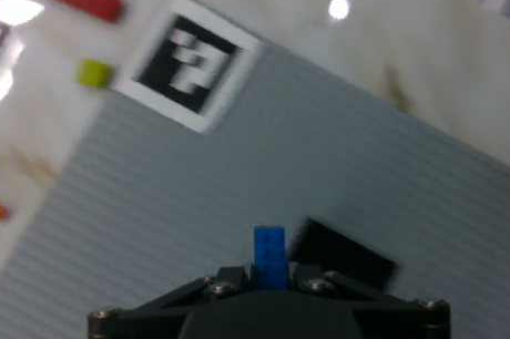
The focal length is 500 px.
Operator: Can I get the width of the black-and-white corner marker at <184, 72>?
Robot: about 0.065 metres
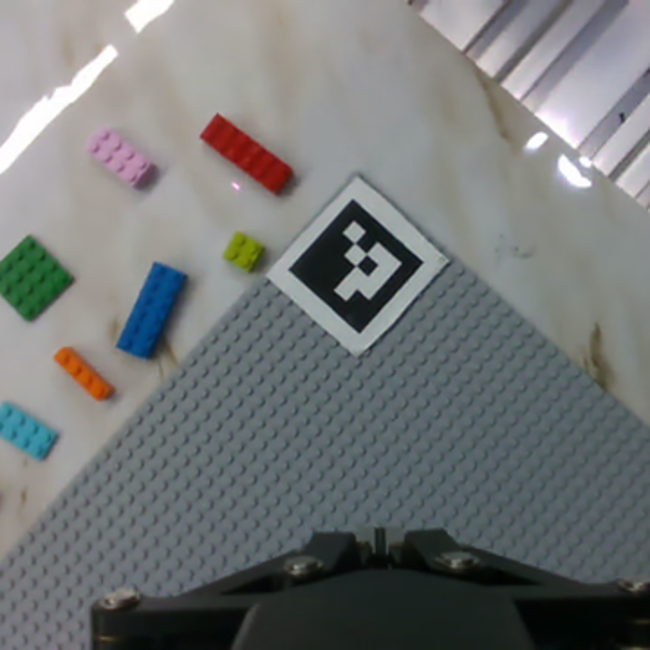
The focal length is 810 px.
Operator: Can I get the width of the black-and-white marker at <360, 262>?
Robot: about 0.066 metres
